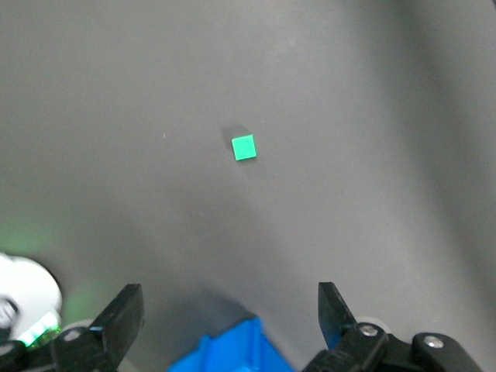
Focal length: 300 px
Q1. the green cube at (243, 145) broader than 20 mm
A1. Yes

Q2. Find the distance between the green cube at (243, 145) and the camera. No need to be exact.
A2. 0.53 m

